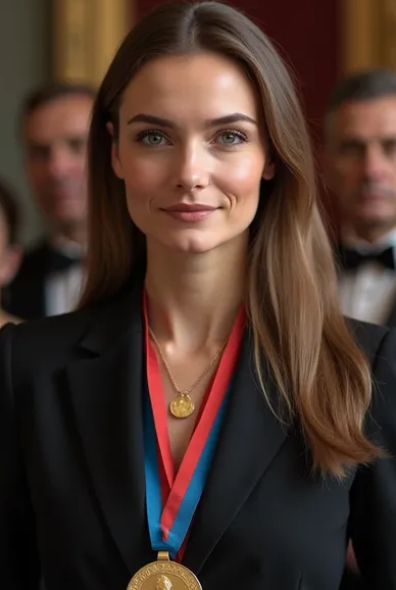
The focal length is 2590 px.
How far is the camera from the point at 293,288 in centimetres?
401

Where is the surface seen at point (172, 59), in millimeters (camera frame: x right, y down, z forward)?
(-37, -344, 3799)

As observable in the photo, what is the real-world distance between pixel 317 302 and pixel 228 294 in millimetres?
146

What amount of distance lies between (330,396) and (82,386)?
39 cm

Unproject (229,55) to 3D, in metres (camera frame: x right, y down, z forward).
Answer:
(0.05, -0.35, 3.83)

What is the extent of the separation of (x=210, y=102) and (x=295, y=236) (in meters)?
0.41

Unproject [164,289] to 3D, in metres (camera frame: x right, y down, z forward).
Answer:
(-0.05, -0.01, 4.03)

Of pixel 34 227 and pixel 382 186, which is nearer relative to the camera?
pixel 382 186

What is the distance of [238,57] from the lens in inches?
151

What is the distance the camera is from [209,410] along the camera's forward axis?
3.81 meters

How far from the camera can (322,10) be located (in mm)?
10668

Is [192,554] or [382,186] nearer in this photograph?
[192,554]

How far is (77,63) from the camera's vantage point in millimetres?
10374

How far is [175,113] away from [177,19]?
0.20m

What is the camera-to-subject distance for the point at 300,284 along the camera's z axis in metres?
4.01

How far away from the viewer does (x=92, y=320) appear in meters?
4.13

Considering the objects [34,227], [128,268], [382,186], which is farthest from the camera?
[34,227]

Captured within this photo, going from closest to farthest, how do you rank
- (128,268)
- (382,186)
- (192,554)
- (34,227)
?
1. (192,554)
2. (128,268)
3. (382,186)
4. (34,227)

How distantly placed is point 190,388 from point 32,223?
655cm

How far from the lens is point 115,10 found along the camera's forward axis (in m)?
10.6

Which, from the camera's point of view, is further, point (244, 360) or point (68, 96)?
point (68, 96)

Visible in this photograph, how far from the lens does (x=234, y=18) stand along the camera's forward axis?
3897 millimetres

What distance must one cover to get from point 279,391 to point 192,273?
24 centimetres
